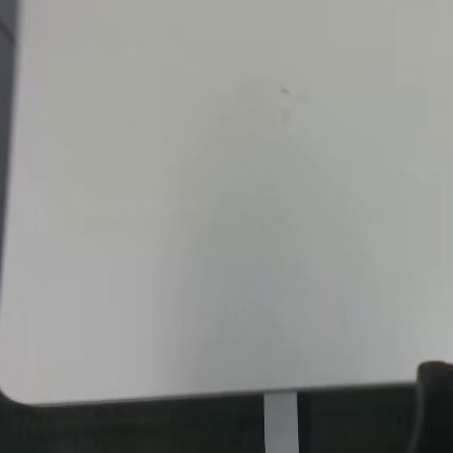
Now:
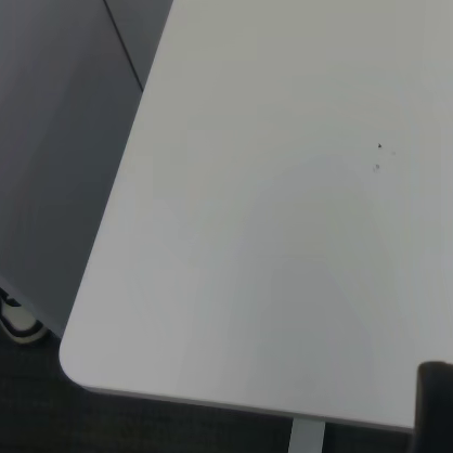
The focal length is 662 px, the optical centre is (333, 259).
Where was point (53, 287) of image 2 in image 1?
out of view
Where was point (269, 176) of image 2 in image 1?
[173, 144]
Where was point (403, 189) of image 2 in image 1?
[318, 134]
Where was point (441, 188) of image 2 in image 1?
[357, 126]
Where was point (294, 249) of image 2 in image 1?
[214, 220]
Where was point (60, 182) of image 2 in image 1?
out of view
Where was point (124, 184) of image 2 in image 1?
[16, 181]
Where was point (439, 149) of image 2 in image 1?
[348, 84]
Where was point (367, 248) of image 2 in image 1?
[291, 205]
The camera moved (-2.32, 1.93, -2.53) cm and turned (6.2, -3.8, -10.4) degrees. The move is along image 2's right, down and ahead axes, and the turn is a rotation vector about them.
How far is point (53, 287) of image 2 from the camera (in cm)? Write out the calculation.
Match in image 1: out of view, so can't triangulate
Depth by eye ~ 110.2 cm
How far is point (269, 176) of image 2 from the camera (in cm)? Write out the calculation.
Match in image 1: (173, 144)
Lens distortion: small
Without the rotation = (173, 144) rotated by (-6.2, 3.8, 10.4) degrees = (237, 195)
Disparity in x = 237 - 269 = -32 px
Pixels from centre = 237 - 333 = -96 px
Depth = (focal length * move right - pixels from centre * move ahead) / disparity = (662 * (-2.32) - (-96) * (-2.53)) / (-32) = (-1535.84 - 242.88) / (-32) = -1778.72 / (-32) = 55.6 cm
